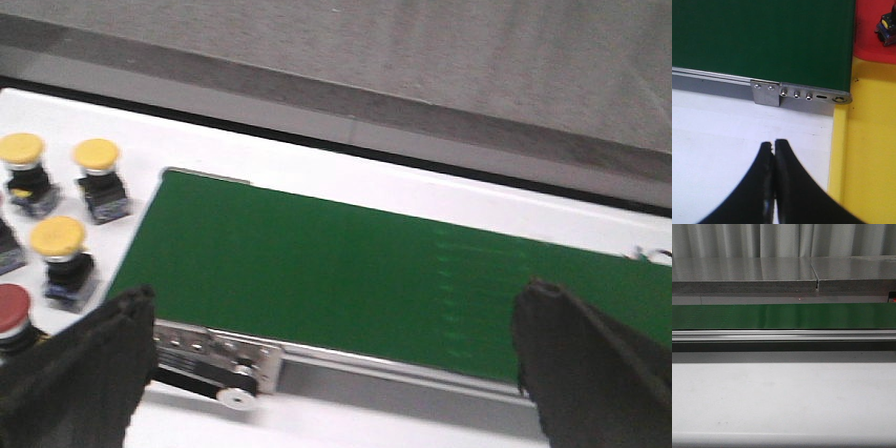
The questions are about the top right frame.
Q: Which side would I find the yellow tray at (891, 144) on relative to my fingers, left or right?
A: Right.
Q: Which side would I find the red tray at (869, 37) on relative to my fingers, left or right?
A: Right.
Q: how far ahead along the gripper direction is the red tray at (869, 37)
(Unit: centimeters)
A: 29.1 centimeters.
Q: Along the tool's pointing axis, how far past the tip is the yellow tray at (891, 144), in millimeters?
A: 181 millimeters.
